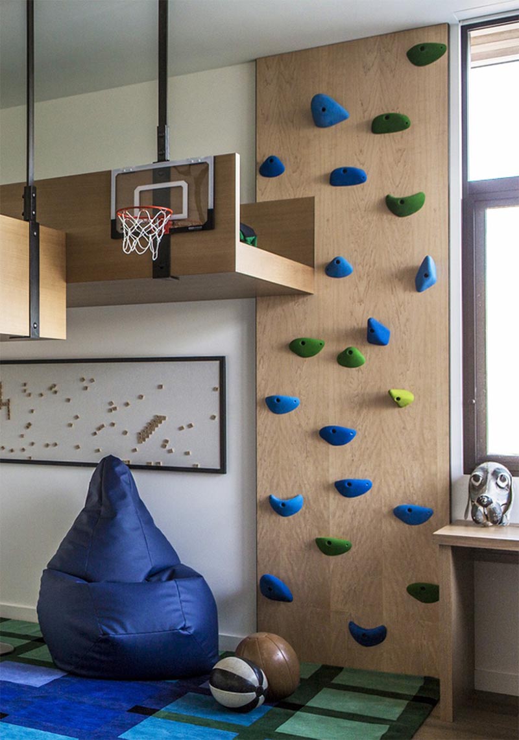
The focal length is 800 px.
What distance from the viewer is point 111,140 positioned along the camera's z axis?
4578mm

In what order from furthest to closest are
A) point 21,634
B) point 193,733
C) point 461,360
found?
1. point 21,634
2. point 461,360
3. point 193,733

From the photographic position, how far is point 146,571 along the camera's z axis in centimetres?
393

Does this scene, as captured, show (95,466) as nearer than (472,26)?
No

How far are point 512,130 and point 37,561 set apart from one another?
3.48 metres

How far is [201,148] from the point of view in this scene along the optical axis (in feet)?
14.2

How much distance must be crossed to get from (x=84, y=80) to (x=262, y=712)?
11.1ft

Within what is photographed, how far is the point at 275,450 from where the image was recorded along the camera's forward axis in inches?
159

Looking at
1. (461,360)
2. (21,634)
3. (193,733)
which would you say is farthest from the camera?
(21,634)

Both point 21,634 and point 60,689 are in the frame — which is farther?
point 21,634

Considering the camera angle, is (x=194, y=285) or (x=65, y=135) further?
(x=65, y=135)

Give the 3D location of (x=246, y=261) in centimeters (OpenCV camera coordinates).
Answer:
(-5, -43, 320)

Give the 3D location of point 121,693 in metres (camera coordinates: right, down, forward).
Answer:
(-0.60, 1.41, 3.51)

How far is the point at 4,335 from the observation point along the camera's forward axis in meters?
3.29

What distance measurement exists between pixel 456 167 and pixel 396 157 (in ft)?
0.97

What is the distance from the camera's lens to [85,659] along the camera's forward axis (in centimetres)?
367

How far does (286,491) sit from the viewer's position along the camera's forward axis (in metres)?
4.02

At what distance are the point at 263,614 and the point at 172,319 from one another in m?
1.61

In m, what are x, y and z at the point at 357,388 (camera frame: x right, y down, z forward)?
(0.48, 0.09, 3.89)

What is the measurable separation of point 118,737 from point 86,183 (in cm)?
221

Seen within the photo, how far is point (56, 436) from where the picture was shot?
468cm

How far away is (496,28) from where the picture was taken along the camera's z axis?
12.2 ft

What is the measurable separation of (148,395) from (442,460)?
64.3 inches
